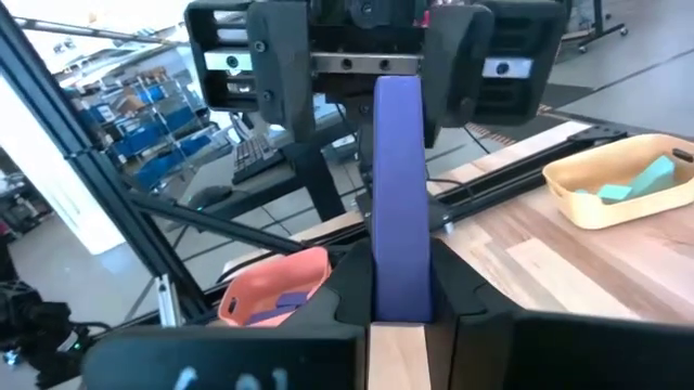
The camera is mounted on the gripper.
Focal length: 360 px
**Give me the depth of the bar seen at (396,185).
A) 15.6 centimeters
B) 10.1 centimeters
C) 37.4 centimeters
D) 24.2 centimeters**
B

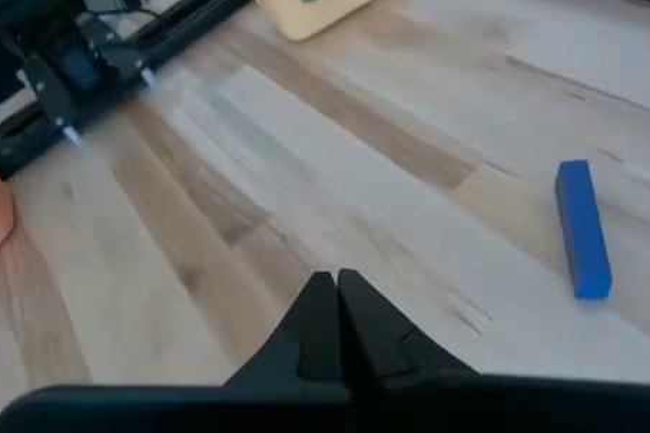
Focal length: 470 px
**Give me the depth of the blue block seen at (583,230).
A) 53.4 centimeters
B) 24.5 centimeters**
B

